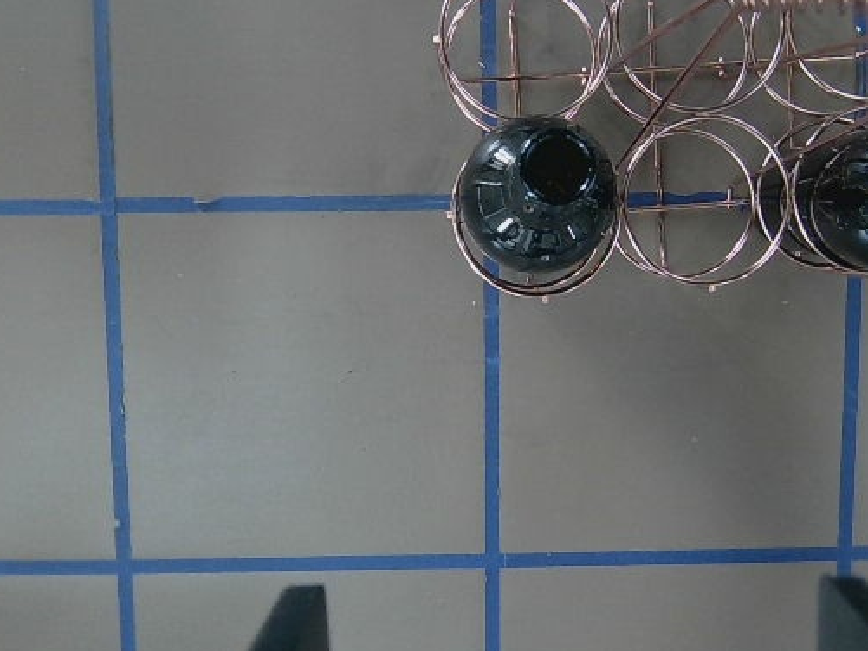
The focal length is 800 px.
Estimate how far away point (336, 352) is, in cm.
52.5
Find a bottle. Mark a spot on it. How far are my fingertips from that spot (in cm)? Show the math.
Where the fingertips would meet: pixel (568, 597), depth ~ 16.0 cm
Bottle: pixel (536, 180), depth ~ 26.3 cm
Forward = object depth - fingertip depth = 26.3 - 16.0 = 10.3 cm
Right of the fingertips ~ -0.4 cm
Down from the fingertips ~ -9.8 cm
Straight-line distance = sqrt(forward**2 + right**2 + down**2) = sqrt(10.3**2 + (-0.4)**2 + (-9.8)**2) = 14.2 cm
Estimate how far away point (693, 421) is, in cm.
53.4
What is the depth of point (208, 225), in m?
0.52
